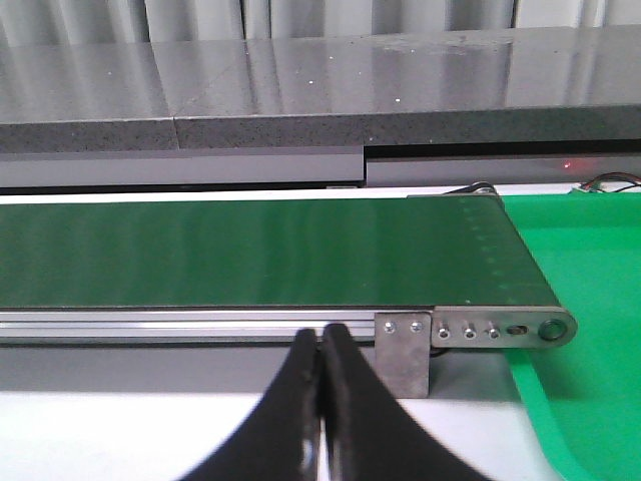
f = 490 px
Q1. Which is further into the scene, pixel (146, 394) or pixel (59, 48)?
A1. pixel (59, 48)

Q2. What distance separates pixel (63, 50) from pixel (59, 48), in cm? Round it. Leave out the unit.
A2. 4

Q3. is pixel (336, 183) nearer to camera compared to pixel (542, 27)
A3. yes

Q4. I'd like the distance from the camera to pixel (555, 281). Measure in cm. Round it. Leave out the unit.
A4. 42

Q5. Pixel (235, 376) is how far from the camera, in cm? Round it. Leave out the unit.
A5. 35

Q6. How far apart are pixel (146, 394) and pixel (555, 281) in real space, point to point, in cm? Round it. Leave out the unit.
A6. 33

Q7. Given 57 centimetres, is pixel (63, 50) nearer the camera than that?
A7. no

